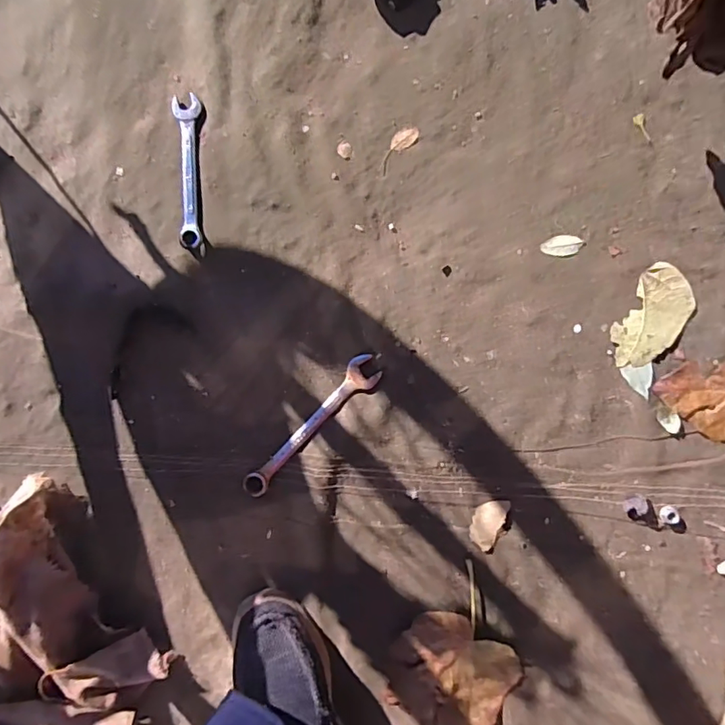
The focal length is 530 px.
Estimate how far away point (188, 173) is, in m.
0.53
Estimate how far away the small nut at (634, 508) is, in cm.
56.3
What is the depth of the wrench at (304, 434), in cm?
56.1
